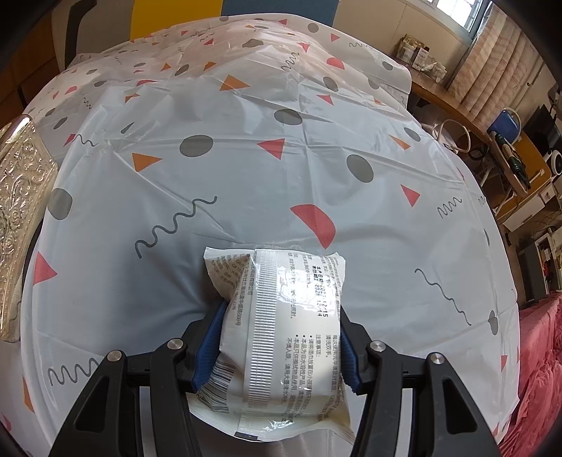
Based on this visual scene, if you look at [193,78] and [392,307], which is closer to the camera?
[392,307]

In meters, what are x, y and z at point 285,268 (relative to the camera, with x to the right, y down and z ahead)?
(0.004, 0.012, 0.106)

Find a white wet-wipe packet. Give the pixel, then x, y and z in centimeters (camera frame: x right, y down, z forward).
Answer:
[284, 337], at (0.4, 3.9, 8.5)

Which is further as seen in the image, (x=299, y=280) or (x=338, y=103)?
(x=338, y=103)

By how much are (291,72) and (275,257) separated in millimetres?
258

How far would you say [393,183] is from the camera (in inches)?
7.38

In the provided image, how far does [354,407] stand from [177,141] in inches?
9.96

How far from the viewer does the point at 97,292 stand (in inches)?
4.18

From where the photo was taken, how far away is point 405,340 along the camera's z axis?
4.86 inches

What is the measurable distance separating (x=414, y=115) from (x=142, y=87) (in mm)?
840

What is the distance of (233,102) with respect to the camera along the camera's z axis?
19.6cm

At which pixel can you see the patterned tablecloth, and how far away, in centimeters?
(245,168), 16.5 centimeters

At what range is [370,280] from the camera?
14.0 centimetres

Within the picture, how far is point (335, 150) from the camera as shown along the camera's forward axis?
0.190 metres

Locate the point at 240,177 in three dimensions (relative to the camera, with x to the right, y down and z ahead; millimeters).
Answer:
(-28, -53, 161)

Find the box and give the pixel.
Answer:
[21,196]

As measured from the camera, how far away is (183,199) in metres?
0.146

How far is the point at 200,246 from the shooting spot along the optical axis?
13.3cm

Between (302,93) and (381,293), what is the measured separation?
0.812ft

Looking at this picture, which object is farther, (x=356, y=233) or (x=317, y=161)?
(x=317, y=161)
